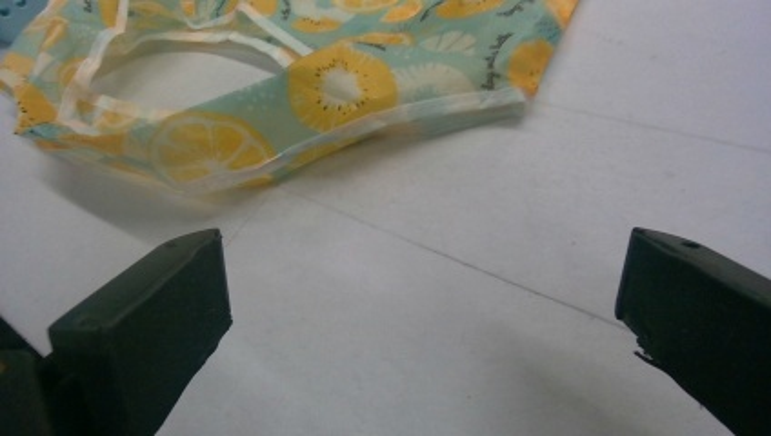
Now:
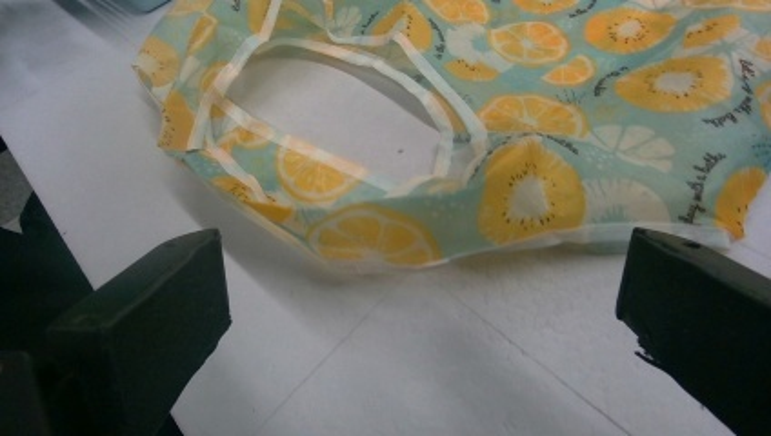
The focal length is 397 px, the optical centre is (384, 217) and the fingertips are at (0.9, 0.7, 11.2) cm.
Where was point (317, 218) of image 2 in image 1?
[148, 135]
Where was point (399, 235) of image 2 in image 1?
[226, 136]
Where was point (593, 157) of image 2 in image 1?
[400, 51]
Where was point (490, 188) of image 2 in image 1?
[295, 77]
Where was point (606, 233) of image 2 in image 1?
[423, 109]
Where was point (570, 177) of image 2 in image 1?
[379, 68]
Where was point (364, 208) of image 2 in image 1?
[186, 114]
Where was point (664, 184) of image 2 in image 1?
[463, 62]
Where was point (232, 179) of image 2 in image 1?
[80, 135]
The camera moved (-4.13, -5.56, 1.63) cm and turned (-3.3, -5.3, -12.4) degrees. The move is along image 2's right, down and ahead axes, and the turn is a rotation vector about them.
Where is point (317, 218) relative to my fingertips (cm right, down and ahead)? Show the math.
In image 1: (148, 135)
Lens distortion: small
Without the rotation = (148, 135) rotated by (3.3, 5.3, 12.4) degrees = (216, 72)
Parallax in y = 72 - 218 = -146 px
Pixels from centre = 72 - 217 = -145 px
Depth = (focal length × move down - pixels from centre × move ahead) / parallax = (397 × (-5.56) - (-145) × 1.63) / (-146) = (-2207.32 - (-236.35)) / (-146) = -1970.97 / (-146) = 13.5 cm
Right of the camera = (x - centre x) × depth / focal length = (317 - 384) × 13.5 / 397 = -2.3 cm
Down from the camera = (y - centre y) × depth / focal length = (218 - 217) × 13.5 / 397 = 0.0 cm
Offset = (right, down, depth) - fingertips = (-2.3, 0.0, 13.5) - (0.9, 0.7, 11.2) = (-3.2, -0.7, 2.3) cm
Between the fingers? no
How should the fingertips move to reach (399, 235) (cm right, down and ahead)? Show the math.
In image 1: (226, 136)
Lens distortion: small
Without the rotation = (226, 136) rotated by (3.3, 5.3, 12.4) degrees = (288, 87)
Parallax in y = 87 - 235 = -148 px
Pixels from centre = 87 - 217 = -130 px
Depth = (focal length × move down - pixels from centre × move ahead) / parallax = (397 × (-5.56) - (-130) × 1.63) / (-148) = (-2207.32 - (-211.9)) / (-148) = -1995.42 / (-148) = 13.5 cm
Right of the camera = (x - centre x) × depth / focal length = (399 - 384) × 13.5 / 397 = 0.5 cm
Down from the camera = (y - centre y) × depth / focal length = (235 - 217) × 13.5 / 397 = 0.6 cm
Offset = (right, down, depth) - fingertips = (0.5, 0.6, 13.5) - (0.9, 0.7, 11.2) = (-0.4, -0.1, 2.3) cm
Between the fingers? no
